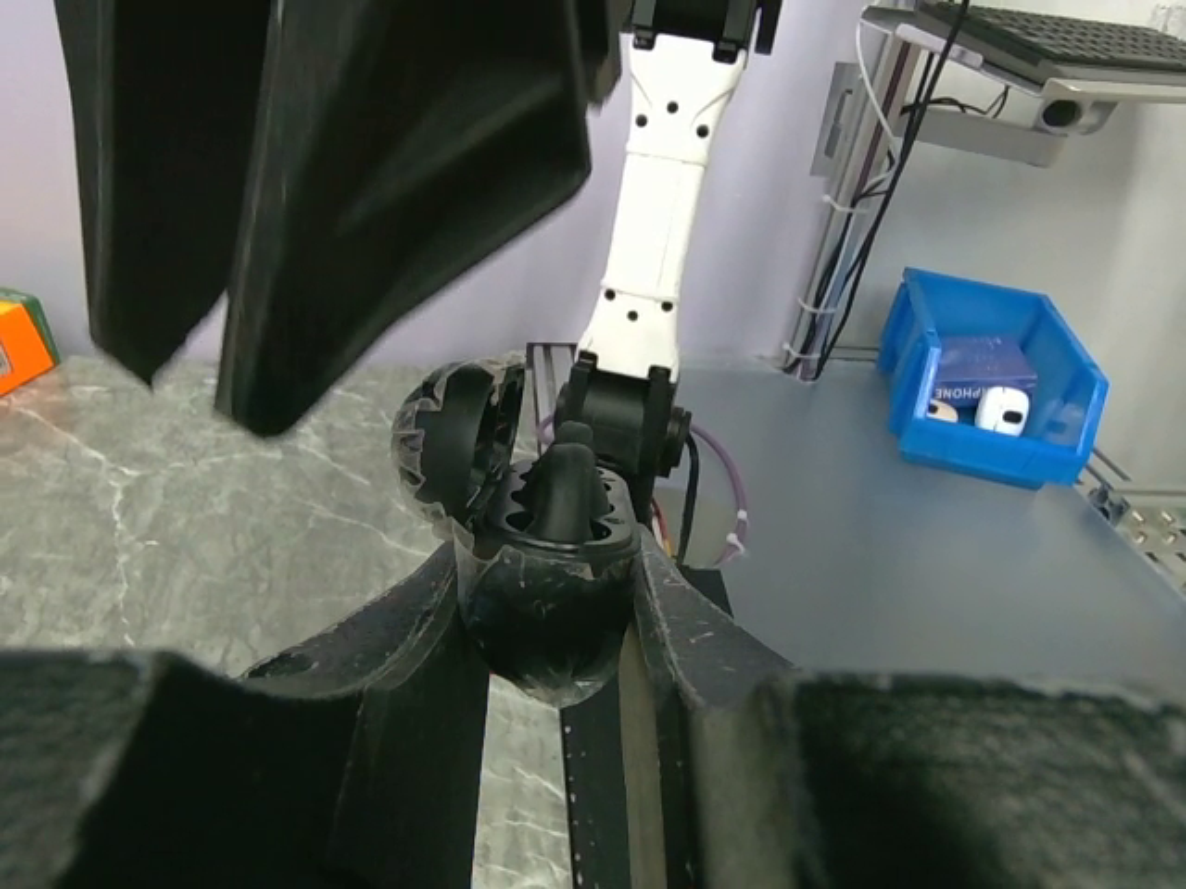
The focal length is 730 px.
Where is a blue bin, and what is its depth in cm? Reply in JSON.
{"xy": [940, 449], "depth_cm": 65.4}
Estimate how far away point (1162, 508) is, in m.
0.650
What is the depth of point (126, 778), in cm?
3.1
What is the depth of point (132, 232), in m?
0.118
